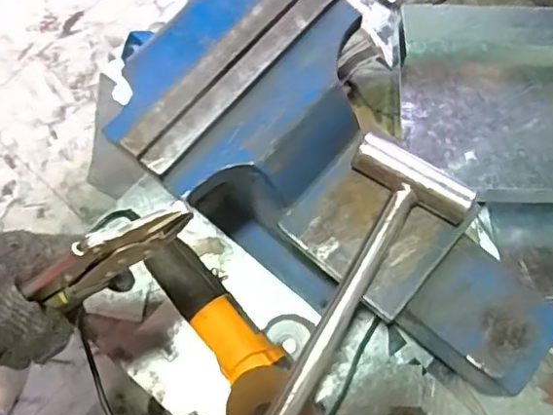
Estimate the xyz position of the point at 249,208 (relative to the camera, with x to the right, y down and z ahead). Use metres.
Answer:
(-0.034, 0.002, 0.763)

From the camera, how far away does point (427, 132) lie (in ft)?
2.364

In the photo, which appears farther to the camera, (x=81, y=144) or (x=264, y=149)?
(x=81, y=144)

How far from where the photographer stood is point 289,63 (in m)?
0.559

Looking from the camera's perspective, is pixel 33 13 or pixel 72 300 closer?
pixel 72 300

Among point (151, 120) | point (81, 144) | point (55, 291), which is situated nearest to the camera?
point (55, 291)

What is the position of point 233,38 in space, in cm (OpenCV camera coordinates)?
(-3.9, -15.5, 54.9)

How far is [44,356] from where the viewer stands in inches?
15.23

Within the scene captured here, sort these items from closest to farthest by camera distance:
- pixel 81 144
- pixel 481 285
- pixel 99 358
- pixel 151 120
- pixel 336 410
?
pixel 151 120 < pixel 481 285 < pixel 336 410 < pixel 99 358 < pixel 81 144

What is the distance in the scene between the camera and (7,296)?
0.373m

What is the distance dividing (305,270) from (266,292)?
0.065 metres

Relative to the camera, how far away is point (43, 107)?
4.596 ft

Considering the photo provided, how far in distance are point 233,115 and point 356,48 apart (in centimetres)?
29.9

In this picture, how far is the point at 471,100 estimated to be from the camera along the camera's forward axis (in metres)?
0.725

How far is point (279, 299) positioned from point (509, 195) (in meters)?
0.319

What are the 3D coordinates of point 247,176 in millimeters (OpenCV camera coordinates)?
(-36, -39, 760)

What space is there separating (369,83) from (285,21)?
238mm

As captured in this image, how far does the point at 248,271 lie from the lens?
77.5cm

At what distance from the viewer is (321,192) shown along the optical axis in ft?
1.915

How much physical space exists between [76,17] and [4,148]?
35.9cm

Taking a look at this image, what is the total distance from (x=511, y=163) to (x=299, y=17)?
332 mm

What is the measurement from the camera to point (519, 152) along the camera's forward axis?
71.3 centimetres

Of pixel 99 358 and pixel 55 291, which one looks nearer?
pixel 55 291
